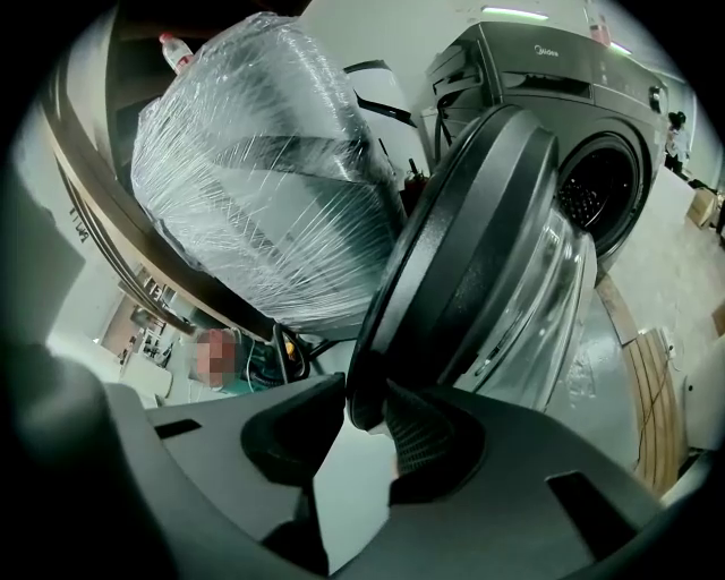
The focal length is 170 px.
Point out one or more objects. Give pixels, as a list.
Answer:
- washer (566,103)

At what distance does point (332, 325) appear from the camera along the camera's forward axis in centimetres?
68.0

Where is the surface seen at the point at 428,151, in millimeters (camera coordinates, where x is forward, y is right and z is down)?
(920, 423, -946)

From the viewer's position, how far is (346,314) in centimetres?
59.9

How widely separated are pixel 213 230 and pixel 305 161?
0.966ft

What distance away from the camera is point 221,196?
0.28 meters

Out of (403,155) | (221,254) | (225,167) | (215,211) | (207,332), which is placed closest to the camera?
(225,167)

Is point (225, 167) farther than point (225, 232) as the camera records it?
No

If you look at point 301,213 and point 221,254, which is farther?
point 221,254

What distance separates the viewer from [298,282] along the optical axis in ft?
1.56

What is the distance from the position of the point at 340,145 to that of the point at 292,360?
90.4cm

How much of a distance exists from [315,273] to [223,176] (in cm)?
31.4

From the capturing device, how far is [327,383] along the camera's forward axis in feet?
0.27

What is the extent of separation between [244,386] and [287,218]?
2.485ft

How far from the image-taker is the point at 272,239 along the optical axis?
1.203 feet

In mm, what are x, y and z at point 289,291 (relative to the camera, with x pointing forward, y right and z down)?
(510, -239, -1)

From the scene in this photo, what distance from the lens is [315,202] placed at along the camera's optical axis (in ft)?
1.04

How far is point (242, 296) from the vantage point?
0.56 m
